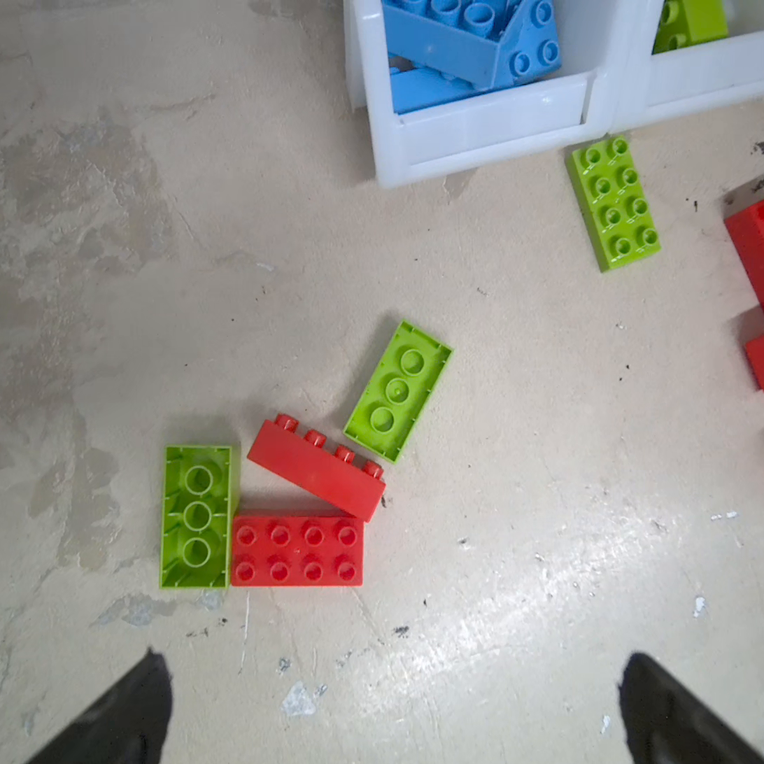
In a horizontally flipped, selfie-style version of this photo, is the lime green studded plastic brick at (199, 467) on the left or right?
right

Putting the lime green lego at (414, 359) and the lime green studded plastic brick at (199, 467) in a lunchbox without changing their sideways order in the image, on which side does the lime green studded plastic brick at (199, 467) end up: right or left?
left

